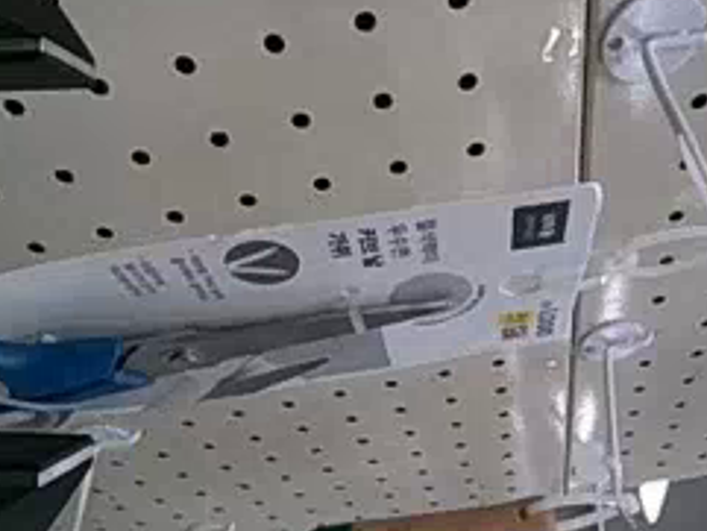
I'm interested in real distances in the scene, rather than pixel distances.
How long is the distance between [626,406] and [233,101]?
0.999 ft

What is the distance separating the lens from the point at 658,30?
0.649ft

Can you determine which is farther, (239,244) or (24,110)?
(24,110)

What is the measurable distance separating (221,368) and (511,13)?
0.453 feet

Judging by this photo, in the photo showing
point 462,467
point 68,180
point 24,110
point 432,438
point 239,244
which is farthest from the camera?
point 462,467

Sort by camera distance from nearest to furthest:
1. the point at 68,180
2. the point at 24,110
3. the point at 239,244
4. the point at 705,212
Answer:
the point at 239,244, the point at 24,110, the point at 68,180, the point at 705,212

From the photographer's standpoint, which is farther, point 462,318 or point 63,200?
point 63,200

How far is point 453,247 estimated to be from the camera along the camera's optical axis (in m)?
0.14

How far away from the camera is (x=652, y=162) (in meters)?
0.24

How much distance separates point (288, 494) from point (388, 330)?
306 millimetres

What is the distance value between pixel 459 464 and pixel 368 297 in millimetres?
303

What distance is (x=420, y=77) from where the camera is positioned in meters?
0.21

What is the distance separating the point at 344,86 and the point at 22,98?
0.10 m

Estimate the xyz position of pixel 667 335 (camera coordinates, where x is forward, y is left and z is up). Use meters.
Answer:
(0.331, -0.167, -0.037)

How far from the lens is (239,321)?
6.57 inches

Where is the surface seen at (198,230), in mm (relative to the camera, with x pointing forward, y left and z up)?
(251, 61, 14)

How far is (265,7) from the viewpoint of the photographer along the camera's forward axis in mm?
189

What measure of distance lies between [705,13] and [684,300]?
0.516 feet

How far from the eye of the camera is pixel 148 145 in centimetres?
22.1

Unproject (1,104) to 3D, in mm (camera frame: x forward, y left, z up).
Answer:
(206, 112, 52)

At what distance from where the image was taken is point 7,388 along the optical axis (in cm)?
16.3

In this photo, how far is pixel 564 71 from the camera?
0.690ft

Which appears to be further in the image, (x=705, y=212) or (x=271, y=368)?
(x=705, y=212)
